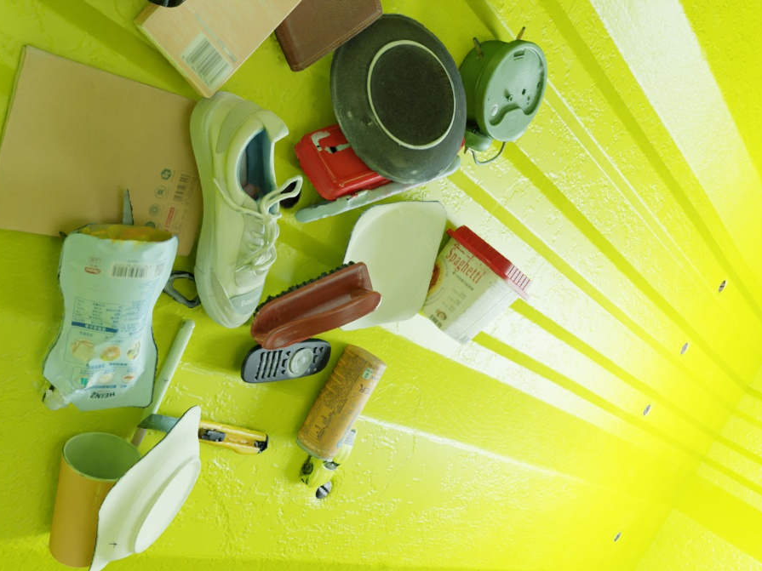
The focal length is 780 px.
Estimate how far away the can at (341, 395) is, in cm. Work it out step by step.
Edge pixels: (368, 351), (309, 455)
Physical size parallel to the image plane ~ 15.2 cm
Size in pixels = sqrt((368 - 309)**2 + (455 - 351)**2) = 120 px
Depth = focal length * physical size / size in pixels = 780 * 15.2 / 120 = 98.8 cm
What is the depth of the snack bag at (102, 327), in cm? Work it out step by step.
Edge pixels: (122, 224), (94, 409)
Physical size parallel to the image plane ~ 17.2 cm
Size in pixels = sqrt((122 - 94)**2 + (409 - 224)**2) = 187 px
Depth = focal length * physical size / size in pixels = 780 * 17.2 / 187 = 71.7 cm
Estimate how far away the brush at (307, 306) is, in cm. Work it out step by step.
Edge pixels: (250, 335), (371, 282)
Physical size parallel to the image plane ~ 14.4 cm
Size in pixels = sqrt((371 - 250)**2 + (335 - 282)**2) = 132 px
Depth = focal length * physical size / size in pixels = 780 * 14.4 / 132 = 85.1 cm
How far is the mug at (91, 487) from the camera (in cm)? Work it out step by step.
Edge pixels: (113, 434), (55, 559)
Physical size parallel to the image plane ~ 13.9 cm
Size in pixels = sqrt((113 - 55)**2 + (559 - 434)**2) = 138 px
Depth = focal length * physical size / size in pixels = 780 * 13.9 / 138 = 78.6 cm
